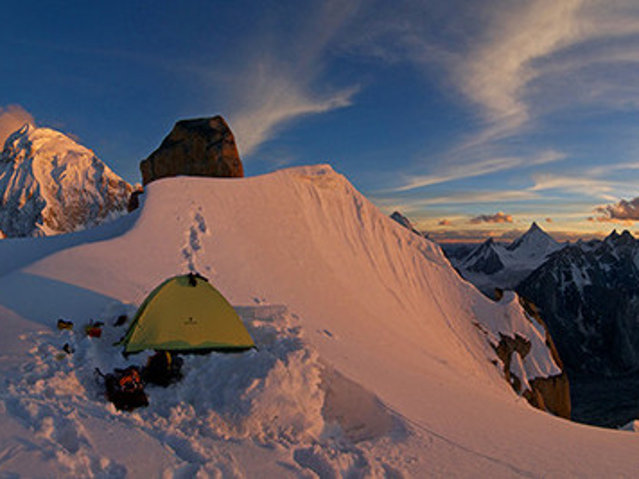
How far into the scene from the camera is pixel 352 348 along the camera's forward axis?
58.0 ft

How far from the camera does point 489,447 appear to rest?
10532 mm

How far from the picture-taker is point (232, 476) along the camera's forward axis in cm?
832

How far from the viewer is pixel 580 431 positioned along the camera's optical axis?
42.2ft

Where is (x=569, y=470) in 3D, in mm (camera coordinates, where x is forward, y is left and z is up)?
(9562, -4198, -3895)

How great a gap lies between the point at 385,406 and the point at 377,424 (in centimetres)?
81

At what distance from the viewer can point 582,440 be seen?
11.7 meters

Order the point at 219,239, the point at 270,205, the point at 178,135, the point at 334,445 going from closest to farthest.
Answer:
the point at 334,445
the point at 219,239
the point at 270,205
the point at 178,135

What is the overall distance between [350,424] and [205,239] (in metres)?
16.8

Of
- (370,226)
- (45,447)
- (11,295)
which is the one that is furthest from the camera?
(370,226)

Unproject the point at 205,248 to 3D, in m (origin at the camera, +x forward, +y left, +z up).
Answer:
(25.64, 3.94, -0.35)

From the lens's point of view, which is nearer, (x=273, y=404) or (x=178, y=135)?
(x=273, y=404)

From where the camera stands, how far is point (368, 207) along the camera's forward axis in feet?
139

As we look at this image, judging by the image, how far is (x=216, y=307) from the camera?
1248 cm

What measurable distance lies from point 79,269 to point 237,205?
13.7m

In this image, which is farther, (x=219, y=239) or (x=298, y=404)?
(x=219, y=239)

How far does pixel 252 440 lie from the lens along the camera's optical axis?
9524mm

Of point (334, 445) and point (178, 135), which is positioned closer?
point (334, 445)

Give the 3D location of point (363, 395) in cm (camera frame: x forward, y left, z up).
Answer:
(1171, -95, -294)

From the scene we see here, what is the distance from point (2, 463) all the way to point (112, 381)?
10.5 ft

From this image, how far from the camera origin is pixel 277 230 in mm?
31134

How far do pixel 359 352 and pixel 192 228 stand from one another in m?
12.0

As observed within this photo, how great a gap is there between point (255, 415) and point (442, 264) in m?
35.6
